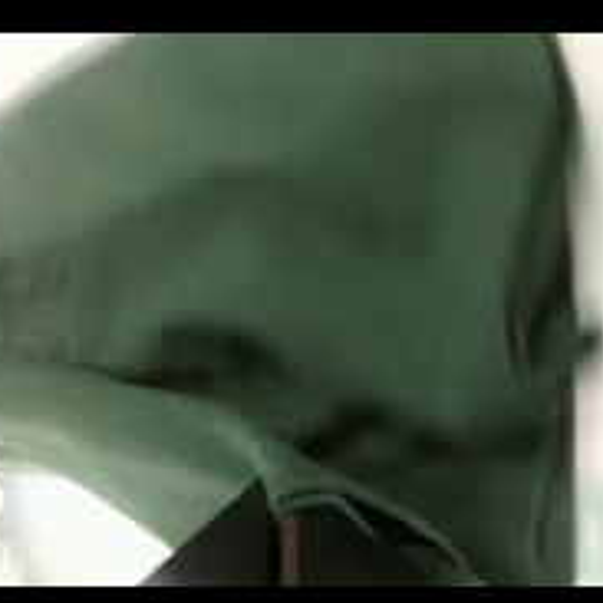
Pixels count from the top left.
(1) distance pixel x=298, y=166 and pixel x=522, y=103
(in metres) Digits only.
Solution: 0.074
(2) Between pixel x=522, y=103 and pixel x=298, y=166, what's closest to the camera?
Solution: pixel x=522, y=103
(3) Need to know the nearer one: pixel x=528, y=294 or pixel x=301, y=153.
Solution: pixel x=528, y=294
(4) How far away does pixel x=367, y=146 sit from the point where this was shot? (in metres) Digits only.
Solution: 0.225
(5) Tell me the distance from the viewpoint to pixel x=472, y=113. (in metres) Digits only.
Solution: 0.203
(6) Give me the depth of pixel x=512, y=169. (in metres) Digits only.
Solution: 0.200
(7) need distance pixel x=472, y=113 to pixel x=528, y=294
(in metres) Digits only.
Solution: 0.050
